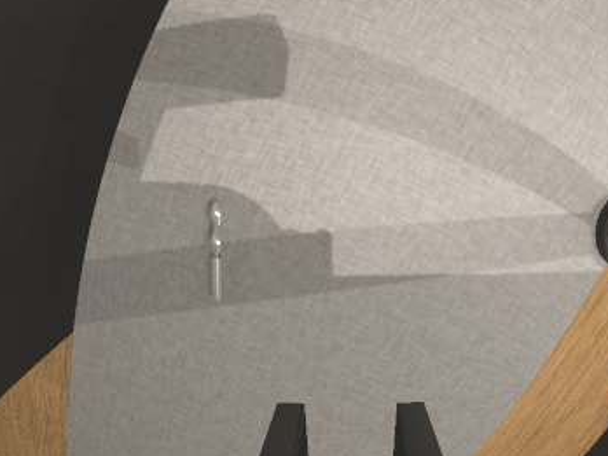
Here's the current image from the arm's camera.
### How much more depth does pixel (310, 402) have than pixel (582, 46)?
~11.3 cm

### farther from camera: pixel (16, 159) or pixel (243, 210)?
pixel (16, 159)

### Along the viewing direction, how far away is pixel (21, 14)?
~51.3 cm

